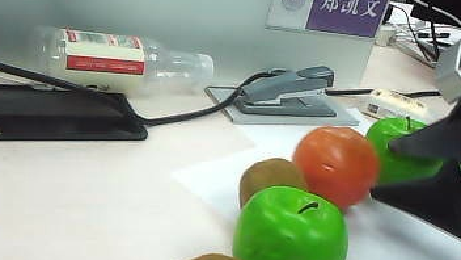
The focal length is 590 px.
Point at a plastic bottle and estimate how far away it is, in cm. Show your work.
Position in the image: (118, 63)
Edge pixels: (37, 54), (213, 74)
Apparent span = √((213 − 37)² + (74 − 54)²) = 177 px
True span ≈ 19.9 cm
Depth = focal length × true span ÷ apparent span = 590 × 19.9 ÷ 177 = 66.3 cm
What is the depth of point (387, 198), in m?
0.493
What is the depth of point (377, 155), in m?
0.596
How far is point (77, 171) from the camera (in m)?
0.509
